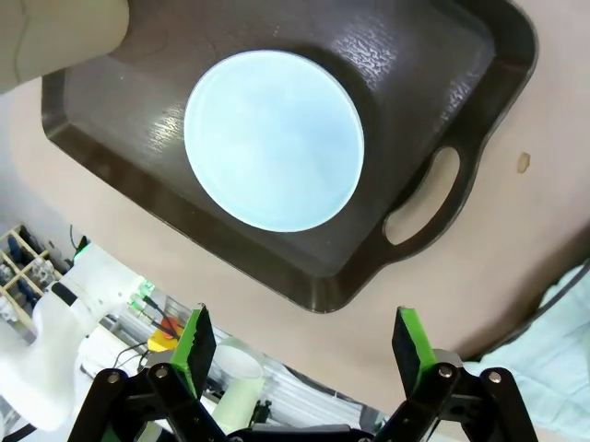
| farther from lens, the point at <75, 92> or the point at <436, 42> | the point at <75, 92> |
| less depth (the point at <257, 319> vs the point at <424, 46>) | the point at <424, 46> |
| the point at <488, 135> depth | 6.8 inches |
| 3D distance between the point at <257, 319> and the point at <436, 42> | 13.0 inches |
| the point at <243, 78> camera distance | 6.9 inches |
| range to the point at <221, 315> | 15.8 inches |
